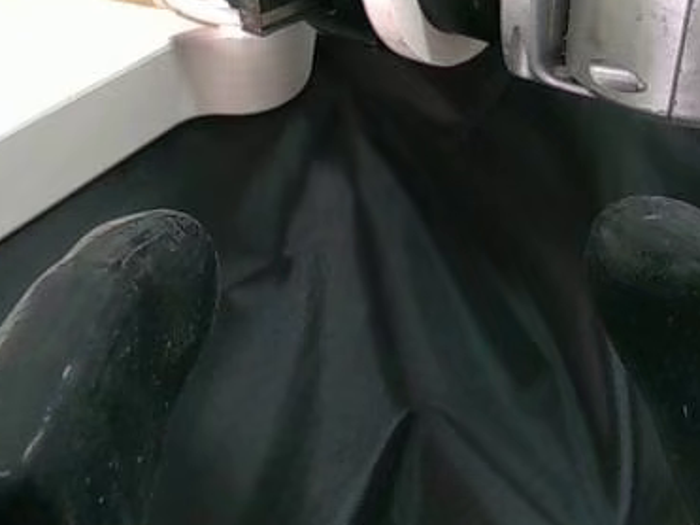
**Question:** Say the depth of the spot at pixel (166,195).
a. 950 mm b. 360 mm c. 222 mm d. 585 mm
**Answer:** c

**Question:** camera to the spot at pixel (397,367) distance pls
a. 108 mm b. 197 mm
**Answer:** b

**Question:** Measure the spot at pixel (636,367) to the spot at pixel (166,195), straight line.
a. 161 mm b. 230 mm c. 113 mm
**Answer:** a

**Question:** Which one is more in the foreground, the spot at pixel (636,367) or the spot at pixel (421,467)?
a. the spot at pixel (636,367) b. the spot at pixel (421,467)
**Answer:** a

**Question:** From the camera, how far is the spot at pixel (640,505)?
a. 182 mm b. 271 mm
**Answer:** a

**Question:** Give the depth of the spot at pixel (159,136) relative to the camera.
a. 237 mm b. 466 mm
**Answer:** a

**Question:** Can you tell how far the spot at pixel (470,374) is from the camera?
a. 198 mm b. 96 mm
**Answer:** a

